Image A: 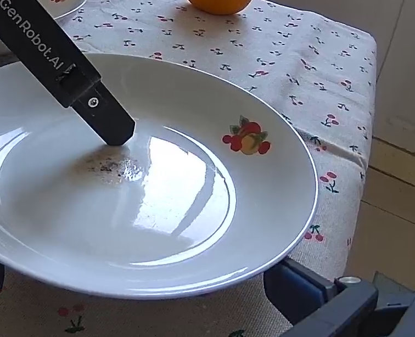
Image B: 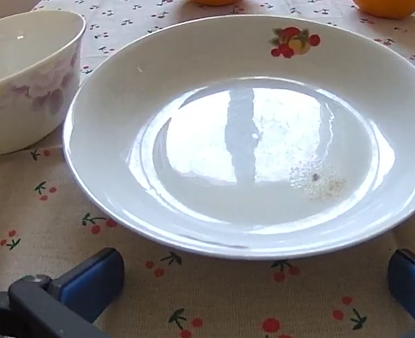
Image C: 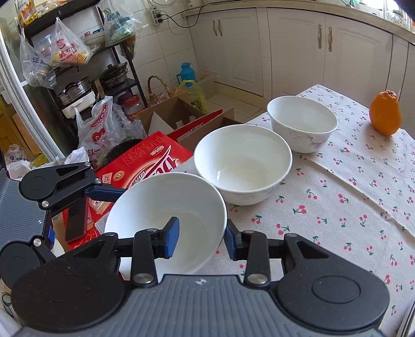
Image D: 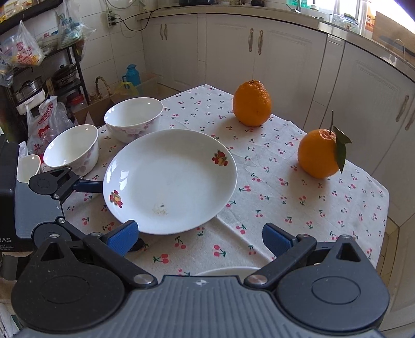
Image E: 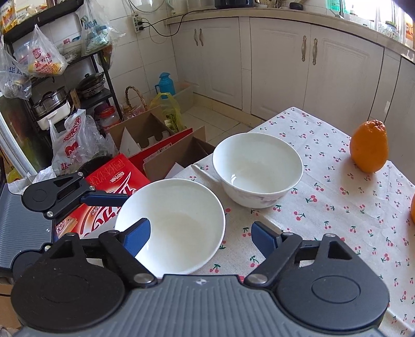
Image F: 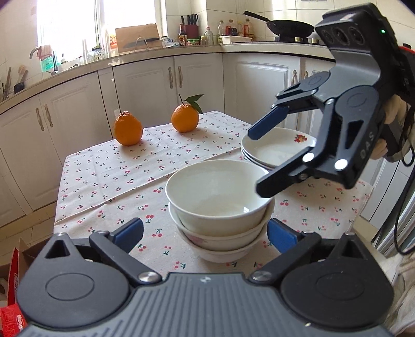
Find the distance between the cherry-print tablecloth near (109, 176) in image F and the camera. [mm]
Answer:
384 mm.
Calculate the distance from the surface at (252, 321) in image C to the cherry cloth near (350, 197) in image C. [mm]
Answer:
Best guess: 250 mm.
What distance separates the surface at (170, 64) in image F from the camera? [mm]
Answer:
Roughly 1050 mm.
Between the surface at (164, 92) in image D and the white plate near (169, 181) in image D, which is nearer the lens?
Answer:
The white plate near (169, 181) in image D is in front.
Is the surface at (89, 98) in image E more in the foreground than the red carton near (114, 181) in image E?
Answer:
No
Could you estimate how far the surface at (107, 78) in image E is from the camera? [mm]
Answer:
About 1010 mm from the camera.
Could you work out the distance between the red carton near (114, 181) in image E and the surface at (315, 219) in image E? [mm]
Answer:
About 493 mm apart.
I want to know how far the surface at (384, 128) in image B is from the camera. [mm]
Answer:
That's 198 mm.
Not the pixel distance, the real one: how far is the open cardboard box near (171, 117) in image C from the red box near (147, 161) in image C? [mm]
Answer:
Roughly 564 mm.
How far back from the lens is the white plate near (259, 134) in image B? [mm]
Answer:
Approximately 214 mm.
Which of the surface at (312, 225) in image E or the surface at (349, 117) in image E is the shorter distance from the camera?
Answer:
The surface at (312, 225) in image E is nearer the lens.
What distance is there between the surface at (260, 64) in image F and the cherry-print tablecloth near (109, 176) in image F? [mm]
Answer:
1012 mm or so.
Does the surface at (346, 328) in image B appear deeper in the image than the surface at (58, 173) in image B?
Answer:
No
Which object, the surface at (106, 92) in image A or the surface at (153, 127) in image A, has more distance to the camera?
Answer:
The surface at (153, 127) in image A is more distant.
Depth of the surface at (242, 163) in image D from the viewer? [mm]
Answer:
309 mm from the camera.
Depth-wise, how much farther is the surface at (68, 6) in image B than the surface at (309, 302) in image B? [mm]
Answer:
About 258 mm.
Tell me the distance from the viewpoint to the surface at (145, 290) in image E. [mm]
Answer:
Its depth is about 48 mm.
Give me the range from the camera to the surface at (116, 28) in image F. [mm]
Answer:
That's 1082 mm.
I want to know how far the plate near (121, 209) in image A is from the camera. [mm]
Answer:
Its depth is about 161 mm.
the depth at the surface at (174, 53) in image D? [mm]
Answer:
It's about 1312 mm away.
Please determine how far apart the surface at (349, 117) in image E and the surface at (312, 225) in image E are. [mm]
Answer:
approx 863 mm
